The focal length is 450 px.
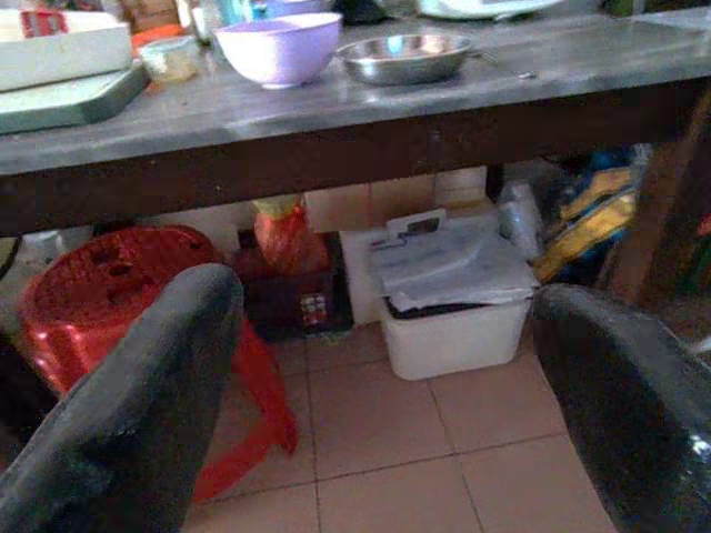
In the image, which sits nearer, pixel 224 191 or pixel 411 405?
pixel 224 191

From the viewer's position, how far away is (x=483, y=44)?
2.040 feet

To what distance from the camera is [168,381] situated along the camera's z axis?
0.211 ft

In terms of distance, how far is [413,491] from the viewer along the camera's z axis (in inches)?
33.92

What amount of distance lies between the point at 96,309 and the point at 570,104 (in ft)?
2.195

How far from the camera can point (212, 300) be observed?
0.277ft

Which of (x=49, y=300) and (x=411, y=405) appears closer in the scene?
(x=49, y=300)

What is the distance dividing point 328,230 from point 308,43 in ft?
1.976

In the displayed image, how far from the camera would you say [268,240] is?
1085 mm

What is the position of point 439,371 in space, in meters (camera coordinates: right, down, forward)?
(0.196, 0.253, 1.081)

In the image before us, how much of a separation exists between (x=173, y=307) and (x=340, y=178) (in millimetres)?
437

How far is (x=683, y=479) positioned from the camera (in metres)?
0.059

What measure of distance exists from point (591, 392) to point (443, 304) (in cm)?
88.6

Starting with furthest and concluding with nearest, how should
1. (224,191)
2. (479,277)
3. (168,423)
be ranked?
(479,277), (224,191), (168,423)

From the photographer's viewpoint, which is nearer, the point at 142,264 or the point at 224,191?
the point at 224,191

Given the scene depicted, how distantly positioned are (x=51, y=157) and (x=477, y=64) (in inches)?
18.03

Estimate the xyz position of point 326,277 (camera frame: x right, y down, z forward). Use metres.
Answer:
(-0.079, 0.028, 1.140)

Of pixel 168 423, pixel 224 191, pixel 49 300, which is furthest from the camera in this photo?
pixel 49 300

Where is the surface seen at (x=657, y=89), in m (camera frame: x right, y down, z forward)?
(0.325, -0.192, 0.484)

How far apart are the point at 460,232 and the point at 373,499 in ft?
1.944

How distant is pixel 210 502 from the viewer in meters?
0.880

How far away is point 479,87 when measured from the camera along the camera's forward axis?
1.490ft

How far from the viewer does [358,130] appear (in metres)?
0.468
